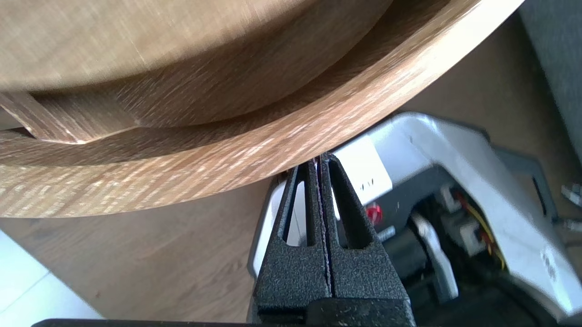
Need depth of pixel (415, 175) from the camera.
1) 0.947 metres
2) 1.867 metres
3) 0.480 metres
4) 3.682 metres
3
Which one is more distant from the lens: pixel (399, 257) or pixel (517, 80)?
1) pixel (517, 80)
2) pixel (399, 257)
1
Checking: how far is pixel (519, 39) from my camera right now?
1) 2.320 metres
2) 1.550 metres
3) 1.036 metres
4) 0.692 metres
4
